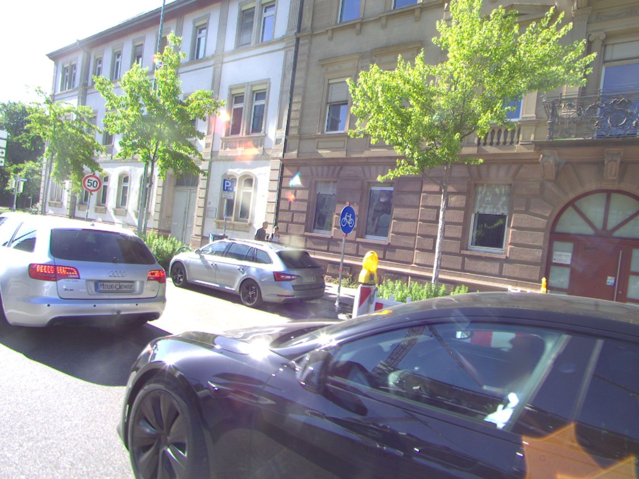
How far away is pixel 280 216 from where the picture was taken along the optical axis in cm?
1573

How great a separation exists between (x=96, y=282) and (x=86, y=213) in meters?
24.8

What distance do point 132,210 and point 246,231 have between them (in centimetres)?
942

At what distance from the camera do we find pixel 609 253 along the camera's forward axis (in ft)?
32.2

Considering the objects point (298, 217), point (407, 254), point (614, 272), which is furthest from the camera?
point (298, 217)

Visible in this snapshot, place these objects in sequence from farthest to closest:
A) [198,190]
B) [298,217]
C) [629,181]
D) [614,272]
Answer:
[198,190], [298,217], [614,272], [629,181]

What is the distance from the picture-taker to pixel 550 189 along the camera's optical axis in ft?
32.9

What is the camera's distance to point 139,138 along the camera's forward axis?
1437 centimetres

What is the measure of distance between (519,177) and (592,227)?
7.34 feet

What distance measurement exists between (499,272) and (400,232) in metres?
3.24

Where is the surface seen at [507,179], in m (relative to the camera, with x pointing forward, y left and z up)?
(10.74, -5.23, 1.60)

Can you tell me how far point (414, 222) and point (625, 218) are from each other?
549 centimetres

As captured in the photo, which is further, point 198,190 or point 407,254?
point 198,190

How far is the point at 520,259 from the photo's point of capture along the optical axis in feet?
33.9

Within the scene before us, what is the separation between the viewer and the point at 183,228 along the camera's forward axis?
20501 mm

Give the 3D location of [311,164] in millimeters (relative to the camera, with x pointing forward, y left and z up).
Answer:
(15012, 281, 2738)

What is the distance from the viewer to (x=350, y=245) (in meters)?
13.7

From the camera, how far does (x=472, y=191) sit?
11.3m

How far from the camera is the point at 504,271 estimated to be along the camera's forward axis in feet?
34.7

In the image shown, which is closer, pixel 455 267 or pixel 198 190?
pixel 455 267

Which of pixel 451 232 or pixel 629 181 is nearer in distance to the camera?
pixel 629 181

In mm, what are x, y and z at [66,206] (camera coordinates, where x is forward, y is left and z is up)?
(27481, 16960, 2124)

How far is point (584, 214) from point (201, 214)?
15285 millimetres
